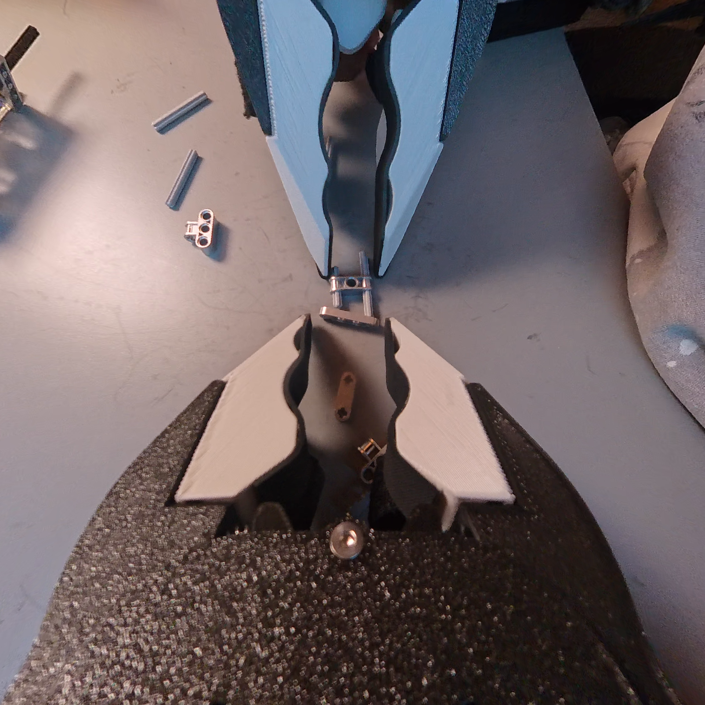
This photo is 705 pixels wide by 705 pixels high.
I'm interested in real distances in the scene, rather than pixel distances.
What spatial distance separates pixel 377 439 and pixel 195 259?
0.450 ft

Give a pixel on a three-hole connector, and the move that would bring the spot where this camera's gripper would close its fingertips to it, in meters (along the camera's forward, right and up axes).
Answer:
(202,229), offset (0.010, -0.082, 0.053)

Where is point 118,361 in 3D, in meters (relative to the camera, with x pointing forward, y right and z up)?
(0.146, -0.116, -0.004)

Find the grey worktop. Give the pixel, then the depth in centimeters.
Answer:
(115, 343), 14.8 centimeters

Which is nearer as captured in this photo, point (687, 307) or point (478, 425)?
point (478, 425)

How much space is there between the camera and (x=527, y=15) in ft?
0.706

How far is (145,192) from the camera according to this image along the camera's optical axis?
6.71 inches

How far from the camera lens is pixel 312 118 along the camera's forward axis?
115 mm

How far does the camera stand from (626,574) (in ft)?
0.450

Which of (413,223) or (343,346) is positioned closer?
(343,346)

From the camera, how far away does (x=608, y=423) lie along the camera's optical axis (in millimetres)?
155

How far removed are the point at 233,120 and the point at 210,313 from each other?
13.0cm

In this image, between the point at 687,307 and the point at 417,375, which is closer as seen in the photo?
the point at 417,375

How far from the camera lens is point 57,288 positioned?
153 mm

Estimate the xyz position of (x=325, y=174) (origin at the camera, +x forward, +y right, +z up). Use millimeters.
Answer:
(126, -12, 76)

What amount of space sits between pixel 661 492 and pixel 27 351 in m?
0.320

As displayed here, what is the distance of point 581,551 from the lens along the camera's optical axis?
54 mm

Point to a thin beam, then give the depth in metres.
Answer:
[349,317], 0.153 metres

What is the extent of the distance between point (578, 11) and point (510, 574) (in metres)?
0.376

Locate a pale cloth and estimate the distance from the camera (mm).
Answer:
[668, 229], 152 mm

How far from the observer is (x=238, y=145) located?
18.3 cm
